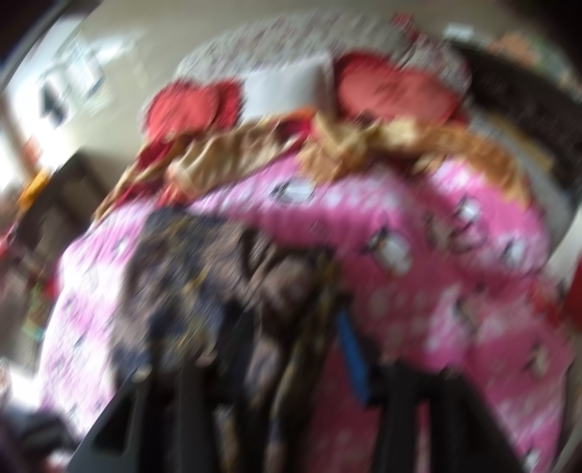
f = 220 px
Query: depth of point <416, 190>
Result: The depth of point <416, 190> is 29.0 cm.
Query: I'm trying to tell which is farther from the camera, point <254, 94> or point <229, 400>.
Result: Out of point <254, 94> and point <229, 400>, the one further from the camera is point <254, 94>.
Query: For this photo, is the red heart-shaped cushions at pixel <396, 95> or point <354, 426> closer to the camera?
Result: From the camera's viewpoint, the closer of the red heart-shaped cushions at pixel <396, 95> and point <354, 426> is point <354, 426>.
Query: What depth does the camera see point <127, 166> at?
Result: The estimated depth of point <127, 166> from the camera is 115.8 cm.
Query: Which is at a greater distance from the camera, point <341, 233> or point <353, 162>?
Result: When point <341, 233> and point <353, 162> are compared by camera distance, the farther is point <353, 162>.
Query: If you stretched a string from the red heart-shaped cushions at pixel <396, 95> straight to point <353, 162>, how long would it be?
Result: Straight-line distance, the red heart-shaped cushions at pixel <396, 95> to point <353, 162>: 46.0 cm.
